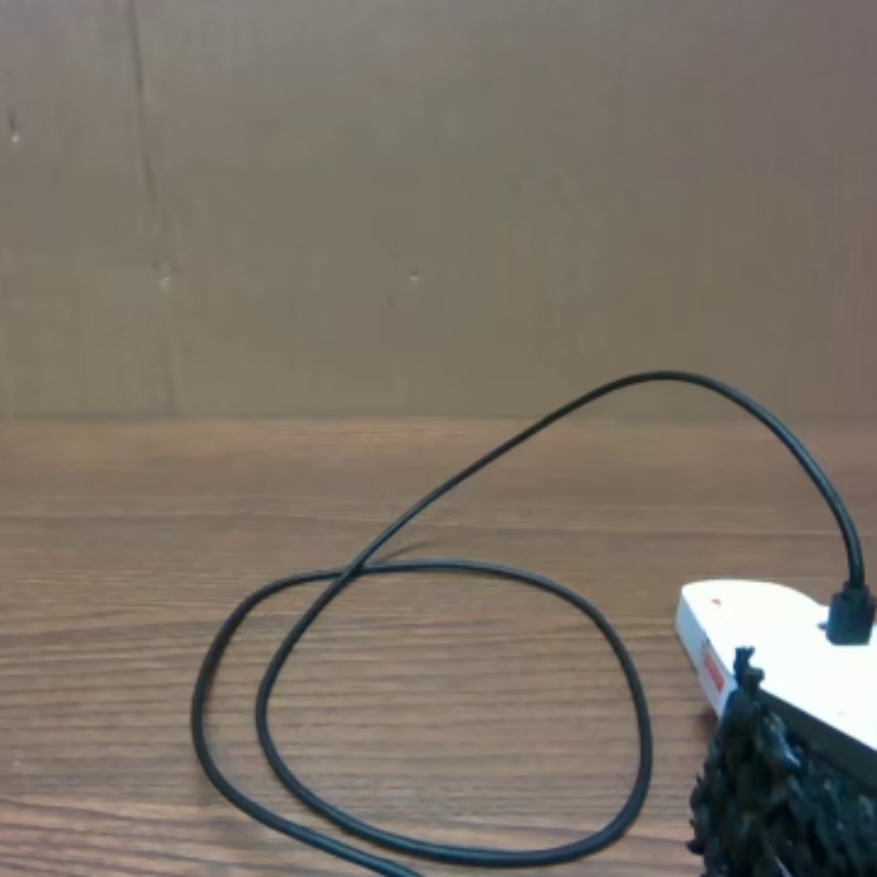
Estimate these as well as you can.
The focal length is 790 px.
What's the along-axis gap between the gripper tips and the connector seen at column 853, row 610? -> 6.4 inches
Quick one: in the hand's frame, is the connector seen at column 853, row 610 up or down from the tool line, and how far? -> 4.1 inches down
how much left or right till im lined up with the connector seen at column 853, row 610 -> 7.4 inches right
